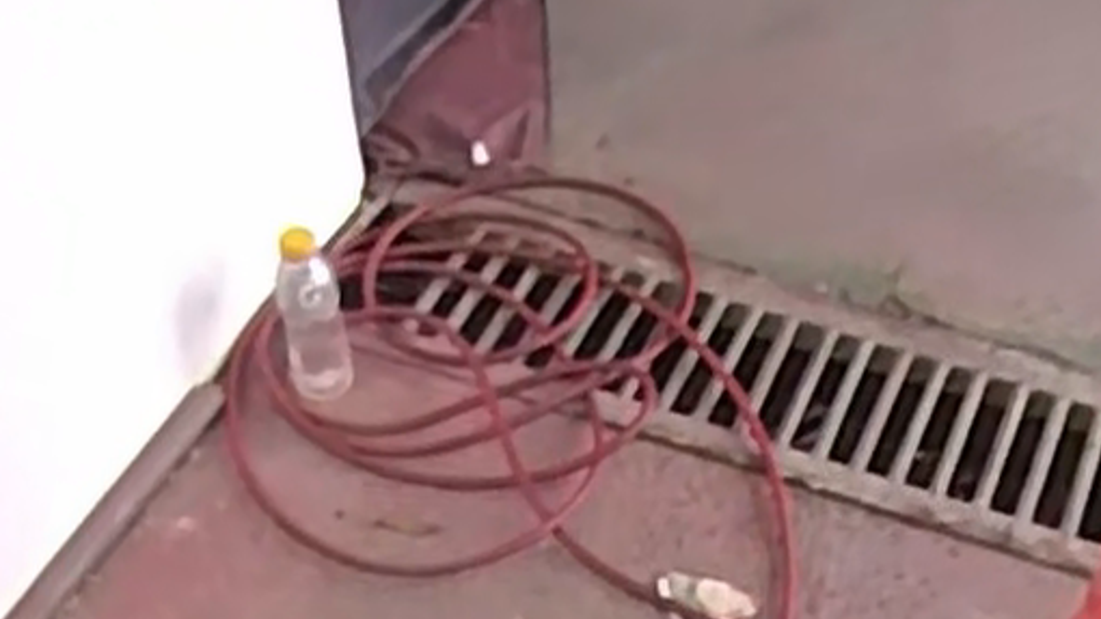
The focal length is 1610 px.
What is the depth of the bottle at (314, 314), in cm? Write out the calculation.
Edge pixels: (296, 225), (327, 403)
Real span: about 20.4 cm
Span in pixels = sqrt((327 - 296)^2 + (403 - 225)^2) = 181 px
Depth = focal length * real span / span in pixels = 1610 * 20.4 / 181 = 181.5 cm
